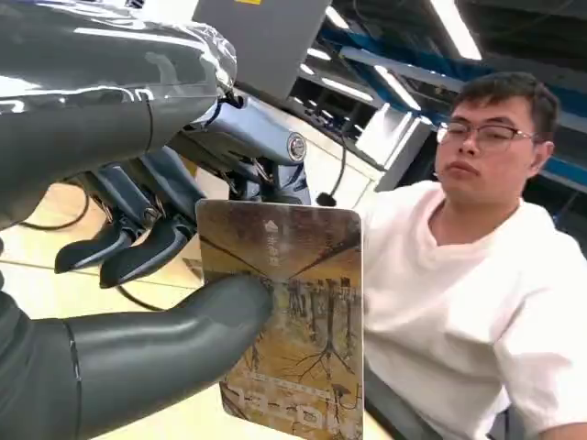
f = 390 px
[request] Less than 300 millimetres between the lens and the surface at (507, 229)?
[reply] No.
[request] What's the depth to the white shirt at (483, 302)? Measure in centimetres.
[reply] About 58 centimetres.
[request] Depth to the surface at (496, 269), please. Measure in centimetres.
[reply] 58 centimetres or so.
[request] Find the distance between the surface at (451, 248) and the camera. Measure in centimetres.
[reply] I'd estimate 62 centimetres.
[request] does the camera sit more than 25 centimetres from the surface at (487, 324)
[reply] Yes.
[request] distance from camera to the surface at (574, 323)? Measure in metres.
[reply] It's about 0.48 metres away.
